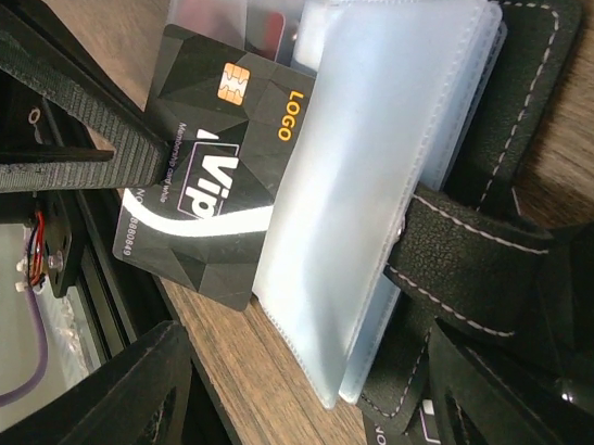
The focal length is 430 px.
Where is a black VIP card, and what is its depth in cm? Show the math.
Location: (226, 106)
Edges: (172, 280), (242, 50)
Size in pixels = √((242 - 172)² + (280 - 50)²) = 240 px
Real size ≈ 8.0 cm
Depth = focal length × real size / size in pixels = 430 × 8.0 / 240 = 14.3 cm
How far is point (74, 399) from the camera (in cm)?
6.0
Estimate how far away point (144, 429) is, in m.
0.082
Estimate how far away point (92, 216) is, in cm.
27.6
